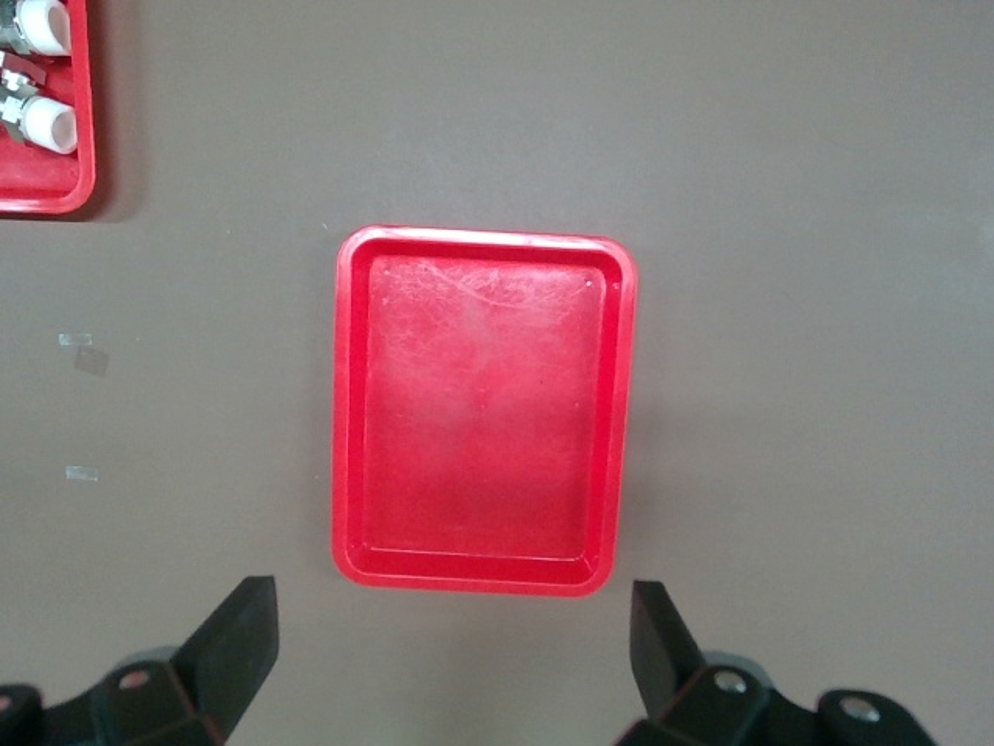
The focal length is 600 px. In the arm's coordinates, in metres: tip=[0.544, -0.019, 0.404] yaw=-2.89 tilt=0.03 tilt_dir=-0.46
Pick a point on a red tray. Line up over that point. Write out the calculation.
Red tray: pixel (353, 411)
Going straight down, the gripper lands at: (493, 395)
Offset right in the image: about -0.130 m
Offset up in the image: about -0.010 m
Image right, in the arm's axes = (cos(yaw), sin(yaw)) = (cos(-2.89), sin(-2.89)) = (-0.969, -0.249)
Image up, in the arm's axes = (-sin(yaw), cos(yaw)) = (0.249, -0.969)
Move = offset right * image right + offset up * image up = -0.130 * (-0.969, -0.249) + (-0.010) * (0.249, -0.969) = (0.123, 0.042) m
Goal = tip + move = (0.544, -0.019) + (0.123, 0.042) = (0.667, 0.023) m
Distance to move = sqrt(0.123^2 + 0.042^2) = 0.130 m
Lined up to begin with (within 0.02 m)? 0.130 >= 0.02, so no
